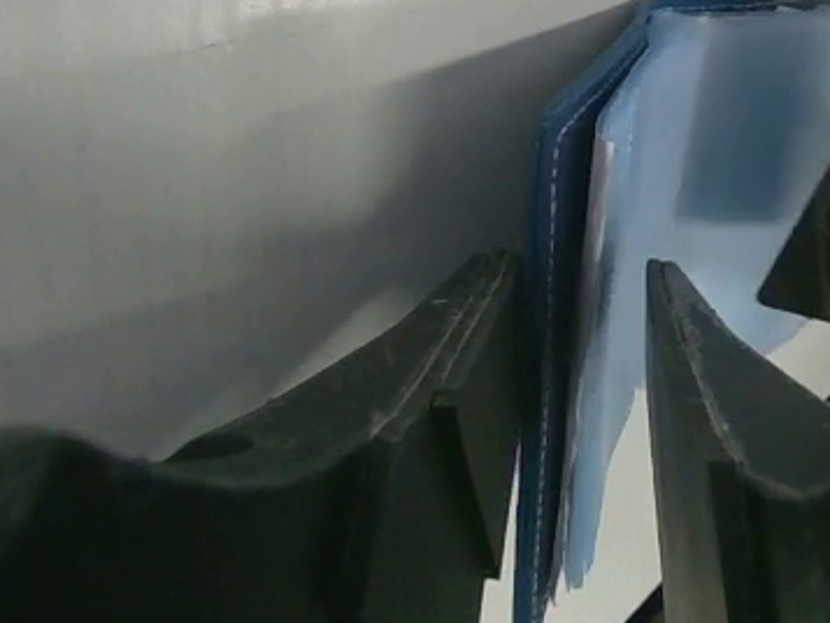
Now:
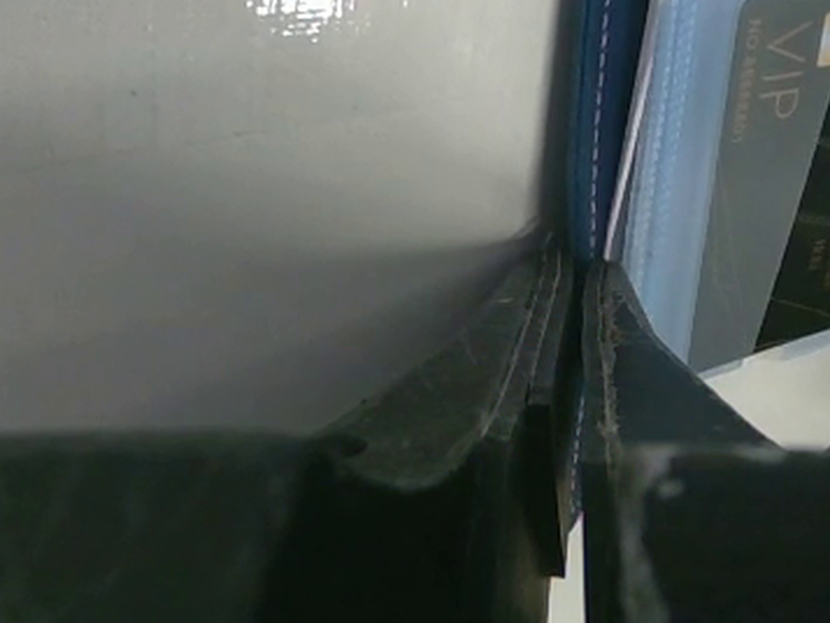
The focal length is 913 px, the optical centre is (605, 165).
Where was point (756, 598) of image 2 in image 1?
on the gripper
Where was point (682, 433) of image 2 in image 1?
on the gripper
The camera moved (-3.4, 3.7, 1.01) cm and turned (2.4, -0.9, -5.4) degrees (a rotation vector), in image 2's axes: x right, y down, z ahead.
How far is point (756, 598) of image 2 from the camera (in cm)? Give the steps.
Match in image 1: it moves with the camera, so can't triangulate
Estimated depth ≈ 3.1 cm
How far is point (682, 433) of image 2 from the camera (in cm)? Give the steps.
Match in image 1: it moves with the camera, so can't triangulate
Estimated depth ≈ 7.8 cm
